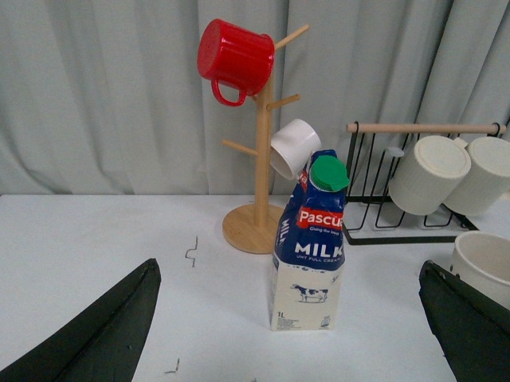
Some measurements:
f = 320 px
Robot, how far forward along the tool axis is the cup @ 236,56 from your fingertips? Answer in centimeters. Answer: 30.1 cm
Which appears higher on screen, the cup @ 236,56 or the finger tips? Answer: the cup @ 236,56
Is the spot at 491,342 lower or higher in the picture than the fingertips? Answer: lower
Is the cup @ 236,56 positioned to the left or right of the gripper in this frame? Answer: left
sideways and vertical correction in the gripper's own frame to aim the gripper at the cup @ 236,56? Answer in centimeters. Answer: left by 2.9 cm and up by 2.9 cm
